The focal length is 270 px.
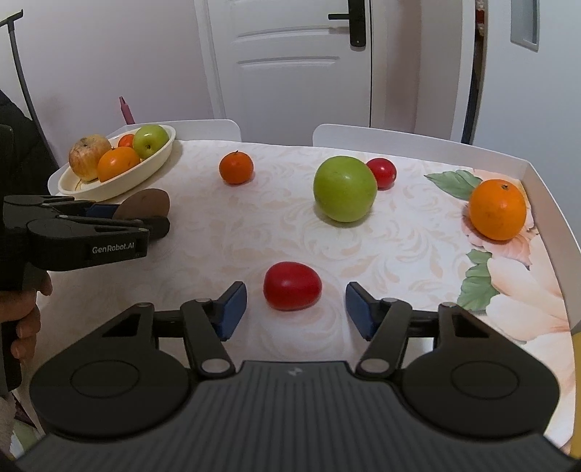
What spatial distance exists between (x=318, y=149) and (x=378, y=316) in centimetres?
25.9

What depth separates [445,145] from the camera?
10.28 inches

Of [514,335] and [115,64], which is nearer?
[514,335]

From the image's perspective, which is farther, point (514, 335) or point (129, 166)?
point (129, 166)

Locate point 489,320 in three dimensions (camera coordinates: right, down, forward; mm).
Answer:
(131, 64, 138)

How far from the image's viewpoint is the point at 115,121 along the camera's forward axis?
0.80 m

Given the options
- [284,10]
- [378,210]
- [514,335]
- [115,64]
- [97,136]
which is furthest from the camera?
[284,10]

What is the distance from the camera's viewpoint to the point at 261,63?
1092 millimetres

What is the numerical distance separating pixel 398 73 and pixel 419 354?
1.11 metres

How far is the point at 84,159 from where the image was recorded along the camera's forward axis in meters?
0.29

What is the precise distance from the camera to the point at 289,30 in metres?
0.95

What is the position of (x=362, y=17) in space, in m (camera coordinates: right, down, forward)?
(0.265, -0.803, 0.801)

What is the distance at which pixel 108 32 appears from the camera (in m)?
0.61

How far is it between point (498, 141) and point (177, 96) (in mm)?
1234

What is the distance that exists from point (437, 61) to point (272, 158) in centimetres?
41.5

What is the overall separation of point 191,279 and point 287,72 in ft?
3.79

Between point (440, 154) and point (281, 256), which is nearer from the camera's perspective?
point (281, 256)

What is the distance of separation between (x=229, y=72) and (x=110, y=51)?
62.7 centimetres

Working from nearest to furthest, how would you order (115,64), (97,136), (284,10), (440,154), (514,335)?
1. (514,335)
2. (440,154)
3. (97,136)
4. (115,64)
5. (284,10)

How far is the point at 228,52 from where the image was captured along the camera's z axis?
1.10 meters

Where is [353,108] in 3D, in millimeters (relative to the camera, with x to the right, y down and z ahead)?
(260, -508, 1097)

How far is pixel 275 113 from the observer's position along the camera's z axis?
49.07 inches

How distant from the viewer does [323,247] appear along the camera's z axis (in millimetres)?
205
